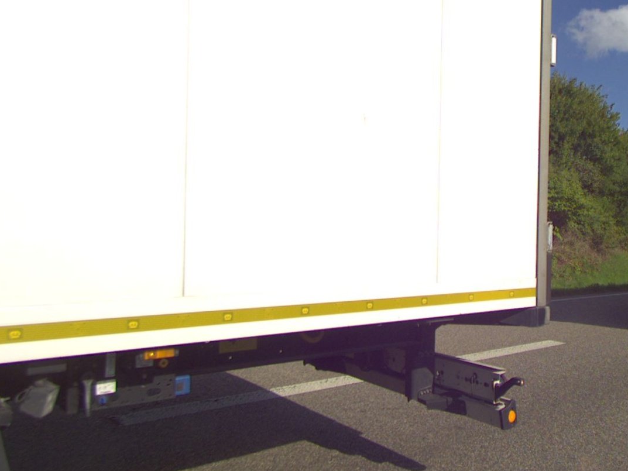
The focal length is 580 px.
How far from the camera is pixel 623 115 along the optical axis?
30786 mm

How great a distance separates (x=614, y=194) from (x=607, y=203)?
0.92 meters

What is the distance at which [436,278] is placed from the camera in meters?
2.72

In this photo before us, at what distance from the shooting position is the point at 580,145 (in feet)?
102

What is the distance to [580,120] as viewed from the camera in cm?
2992

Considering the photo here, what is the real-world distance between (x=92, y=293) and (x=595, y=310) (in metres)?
11.7

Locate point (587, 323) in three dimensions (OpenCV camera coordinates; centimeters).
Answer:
(482, 149, 966)

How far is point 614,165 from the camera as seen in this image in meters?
30.2

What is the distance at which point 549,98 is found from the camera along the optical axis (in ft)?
10.2

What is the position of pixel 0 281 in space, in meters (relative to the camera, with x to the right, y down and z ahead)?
(-0.88, 0.13, 1.81)

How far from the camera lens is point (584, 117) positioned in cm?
2984

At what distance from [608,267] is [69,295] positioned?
84.1 feet

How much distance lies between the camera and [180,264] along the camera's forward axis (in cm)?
208

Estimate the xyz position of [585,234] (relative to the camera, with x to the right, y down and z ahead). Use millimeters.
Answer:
(12525, -20, 25299)

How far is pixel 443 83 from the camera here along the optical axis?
8.93 ft
